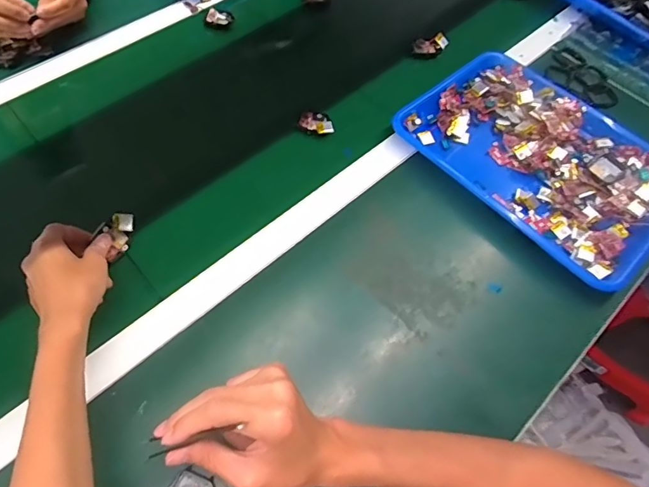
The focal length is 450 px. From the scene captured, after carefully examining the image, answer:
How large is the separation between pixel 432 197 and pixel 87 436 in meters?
0.459

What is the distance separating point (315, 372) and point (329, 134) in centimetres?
31.9

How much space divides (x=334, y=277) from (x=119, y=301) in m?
0.247

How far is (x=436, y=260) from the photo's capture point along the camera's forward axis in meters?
0.552

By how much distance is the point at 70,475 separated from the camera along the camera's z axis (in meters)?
0.313

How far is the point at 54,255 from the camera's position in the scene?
0.406 meters

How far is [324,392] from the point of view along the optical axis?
18.10 inches

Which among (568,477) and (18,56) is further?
(18,56)

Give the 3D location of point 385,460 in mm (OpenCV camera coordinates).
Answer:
(47, 173, 376)

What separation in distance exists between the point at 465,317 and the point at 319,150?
285 millimetres

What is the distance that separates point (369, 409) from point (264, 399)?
0.522 ft

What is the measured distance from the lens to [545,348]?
50.6 cm

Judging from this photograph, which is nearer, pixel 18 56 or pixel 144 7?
pixel 18 56

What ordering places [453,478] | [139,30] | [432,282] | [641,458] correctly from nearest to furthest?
[453,478]
[432,282]
[139,30]
[641,458]

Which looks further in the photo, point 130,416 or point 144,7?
point 144,7

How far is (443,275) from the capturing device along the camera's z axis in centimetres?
54.3

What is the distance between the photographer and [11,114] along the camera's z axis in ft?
1.937

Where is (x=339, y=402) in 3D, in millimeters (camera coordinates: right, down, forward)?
(13, 157, 457)

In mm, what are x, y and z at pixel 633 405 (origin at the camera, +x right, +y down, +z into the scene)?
(719, 378, 1161)

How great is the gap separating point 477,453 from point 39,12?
765 mm

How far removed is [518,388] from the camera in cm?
47.9

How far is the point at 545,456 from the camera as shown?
1.364 feet

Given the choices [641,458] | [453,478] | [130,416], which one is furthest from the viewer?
[641,458]
